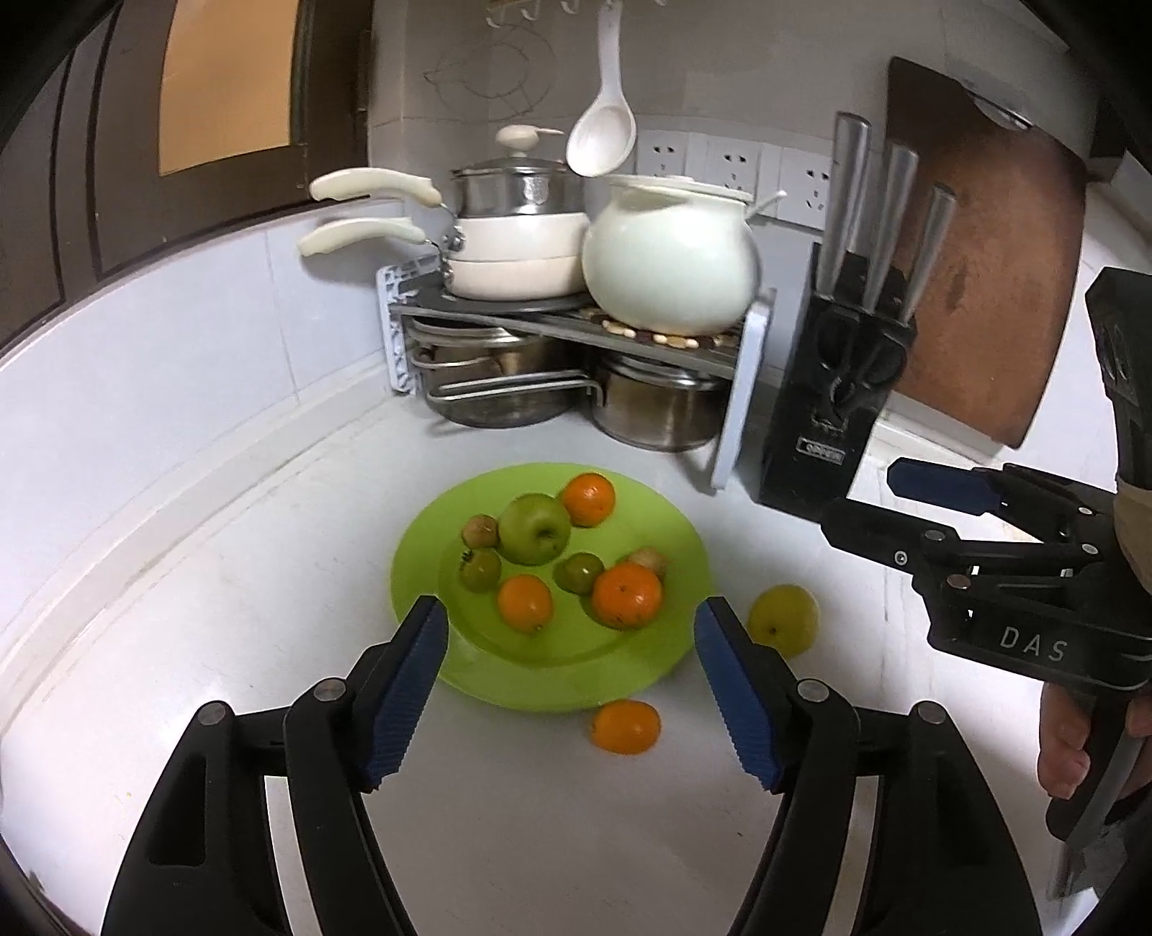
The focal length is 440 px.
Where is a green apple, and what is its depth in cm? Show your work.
Position in the image: (533, 524)
Edges: (498, 529), (571, 529)
Size in pixels = 571 - 498 = 73 px
Physical size ~ 4.9 cm
Depth = focal length * physical size / size in pixels = 440 * 4.9 / 73 = 29.5 cm
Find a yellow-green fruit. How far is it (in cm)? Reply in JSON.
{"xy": [785, 615], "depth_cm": 24.0}
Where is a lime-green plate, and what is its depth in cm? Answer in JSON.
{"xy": [577, 664], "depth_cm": 24.7}
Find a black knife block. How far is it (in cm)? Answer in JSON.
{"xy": [849, 356], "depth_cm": 26.4}
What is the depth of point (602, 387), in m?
0.43
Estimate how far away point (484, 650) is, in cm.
25.3
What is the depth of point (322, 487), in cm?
38.5
